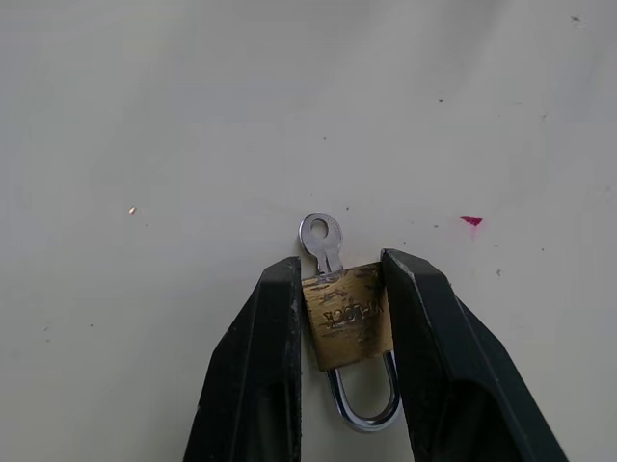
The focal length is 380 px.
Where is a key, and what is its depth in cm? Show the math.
Pixel: (322, 241)
Endpoints: (302, 243), (341, 242)
Span in the image = √((341 - 302)² + (243 - 242)²) = 39 px
Physical span ≈ 1.1 cm
Distance from the camera = focal length · physical span / span in the image = 380 · 1.1 / 39 = 10.7 cm
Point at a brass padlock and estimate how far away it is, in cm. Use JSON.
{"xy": [347, 327], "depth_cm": 9.5}
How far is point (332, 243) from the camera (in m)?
0.106
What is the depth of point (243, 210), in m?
0.109
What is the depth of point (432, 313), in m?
0.069
